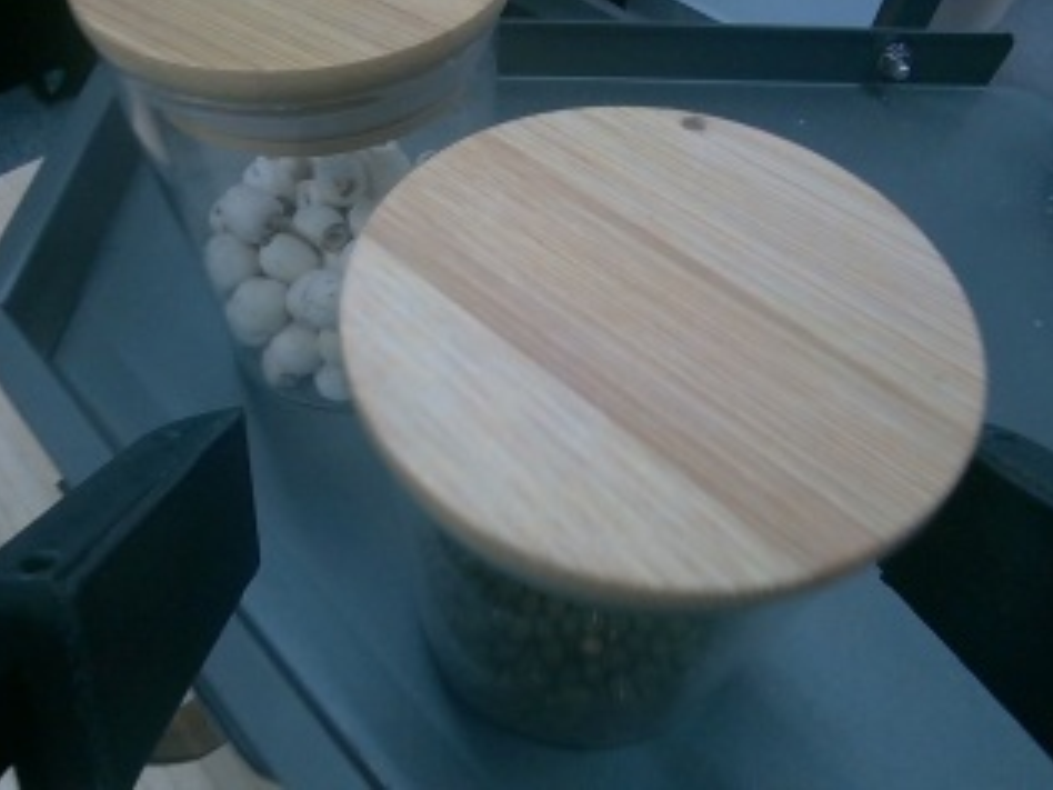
[INFO] width (the jar lid located at (664, 365)): 62 millimeters
[INFO] the jar lid located at (664, 365) depth value: 70 millimeters
[INFO] distance from camera to the round lid located at (238, 48): 94 millimeters
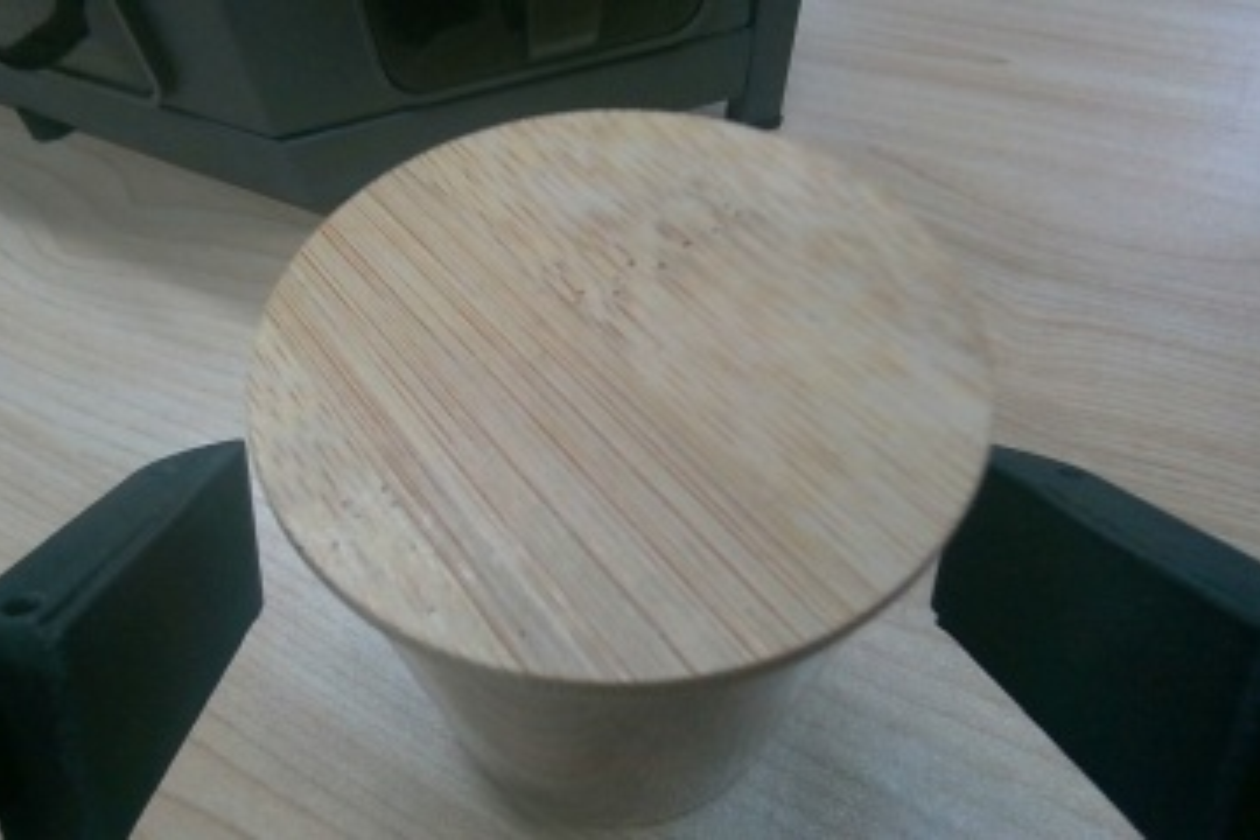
[INFO] width (the round wooden lid located at (617, 376)): 64 millimeters
[INFO] the round wooden lid located at (617, 376) depth value: 68 millimeters
